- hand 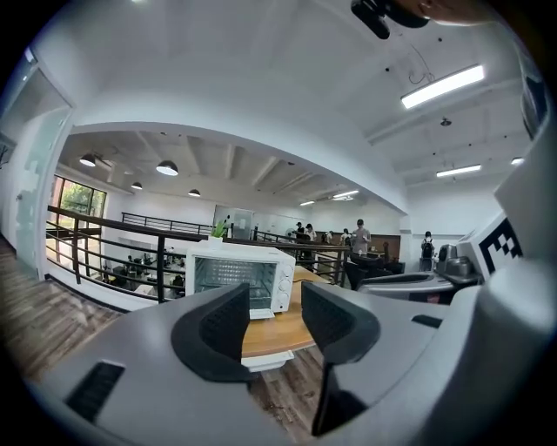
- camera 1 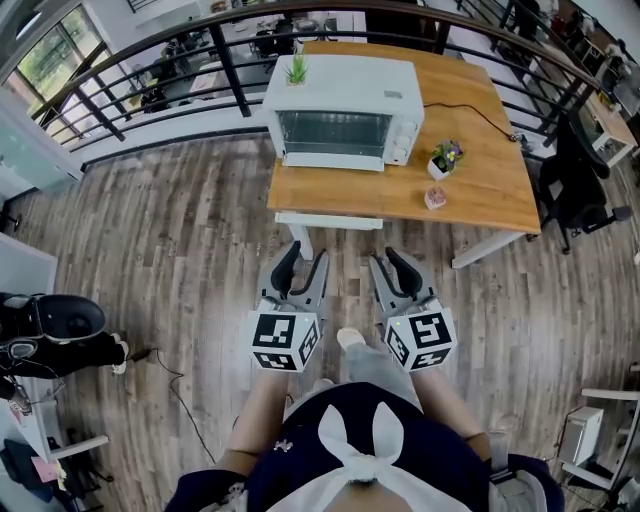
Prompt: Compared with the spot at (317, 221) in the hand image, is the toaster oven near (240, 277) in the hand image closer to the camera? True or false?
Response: True.

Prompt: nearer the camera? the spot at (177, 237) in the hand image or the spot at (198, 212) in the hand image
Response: The spot at (177, 237) in the hand image.

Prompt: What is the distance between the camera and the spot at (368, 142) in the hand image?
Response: 2.56m.

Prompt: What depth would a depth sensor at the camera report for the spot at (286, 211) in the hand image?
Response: 6.11m.

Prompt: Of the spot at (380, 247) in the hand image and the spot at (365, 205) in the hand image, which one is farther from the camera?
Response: The spot at (365, 205) in the hand image.

